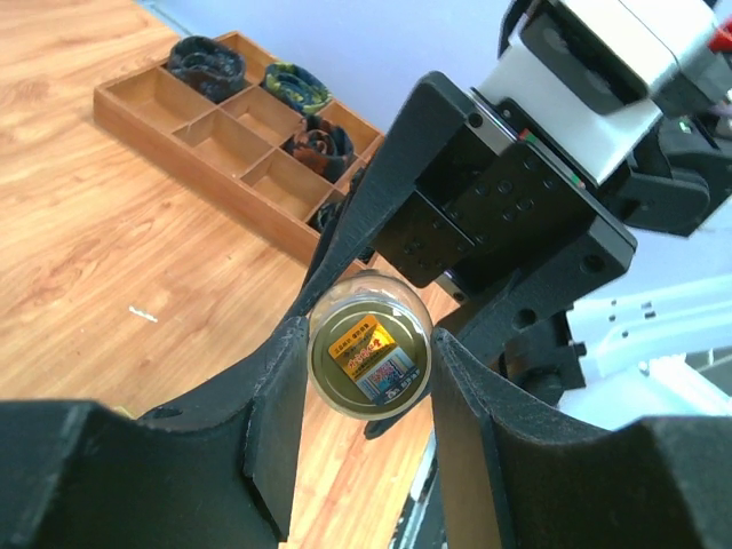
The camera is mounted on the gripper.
The gap between the jaw tips and the sticker near (x=378, y=365) is about 0.5 inches.
